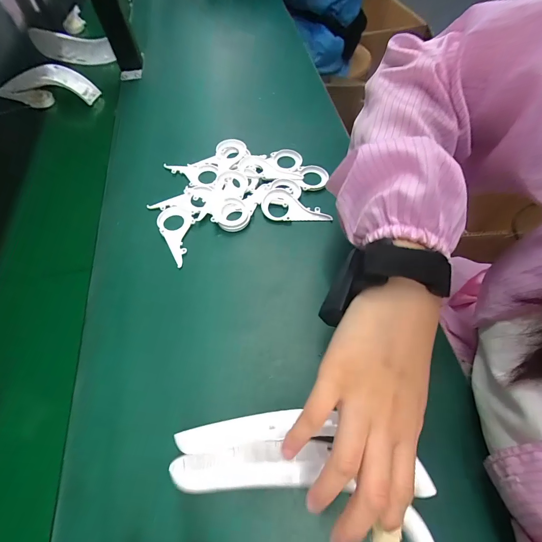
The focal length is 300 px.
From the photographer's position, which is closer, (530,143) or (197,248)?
(530,143)

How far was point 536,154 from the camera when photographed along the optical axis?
212 millimetres

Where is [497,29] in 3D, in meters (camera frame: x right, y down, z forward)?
(0.151, -0.161, 0.198)

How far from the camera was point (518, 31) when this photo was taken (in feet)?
0.636

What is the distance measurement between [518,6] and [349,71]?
118.8 centimetres

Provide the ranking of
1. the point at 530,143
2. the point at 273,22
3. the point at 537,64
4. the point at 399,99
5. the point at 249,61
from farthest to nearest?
the point at 249,61 → the point at 273,22 → the point at 399,99 → the point at 530,143 → the point at 537,64

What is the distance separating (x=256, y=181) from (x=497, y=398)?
36.5cm

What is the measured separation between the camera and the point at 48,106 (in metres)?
0.594

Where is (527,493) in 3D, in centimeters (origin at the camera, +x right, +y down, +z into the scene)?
(16.4, 14.2, 19.1)

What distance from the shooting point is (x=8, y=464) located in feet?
1.034

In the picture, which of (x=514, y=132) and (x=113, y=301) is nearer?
(x=514, y=132)

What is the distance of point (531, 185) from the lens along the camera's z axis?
21.8 centimetres

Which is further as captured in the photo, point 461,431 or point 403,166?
point 461,431

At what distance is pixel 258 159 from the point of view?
0.448m

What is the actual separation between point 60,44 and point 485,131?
33.87 inches

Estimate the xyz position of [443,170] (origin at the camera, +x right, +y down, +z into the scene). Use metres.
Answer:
(0.115, -0.067, 0.198)

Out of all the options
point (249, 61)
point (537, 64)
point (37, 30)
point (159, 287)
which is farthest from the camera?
point (249, 61)

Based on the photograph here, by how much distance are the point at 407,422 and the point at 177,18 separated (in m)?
1.086

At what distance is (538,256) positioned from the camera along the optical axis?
0.714 ft

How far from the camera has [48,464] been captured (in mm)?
335

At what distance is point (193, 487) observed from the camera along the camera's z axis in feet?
0.739

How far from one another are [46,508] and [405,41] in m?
0.582

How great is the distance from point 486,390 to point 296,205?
286mm
